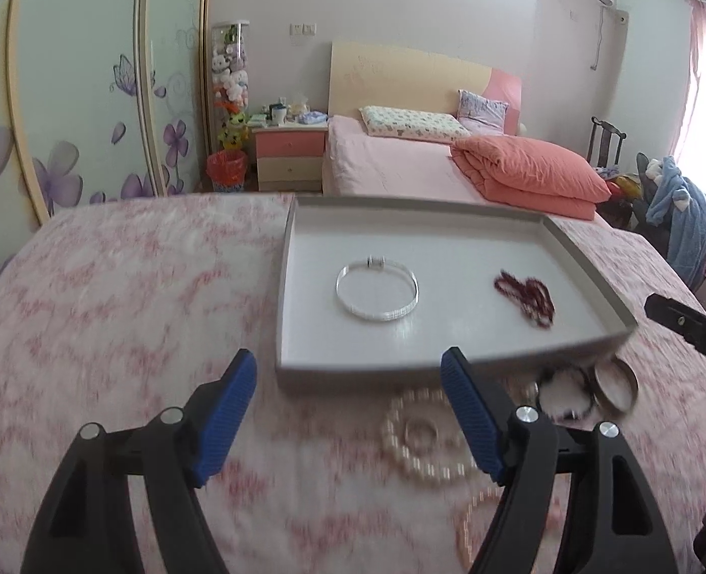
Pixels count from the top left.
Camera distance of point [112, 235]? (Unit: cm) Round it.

It's 29 centimetres away.

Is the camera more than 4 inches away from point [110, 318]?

Yes

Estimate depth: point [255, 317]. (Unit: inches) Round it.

Maybe 9 inches.

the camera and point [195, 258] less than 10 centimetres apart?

No

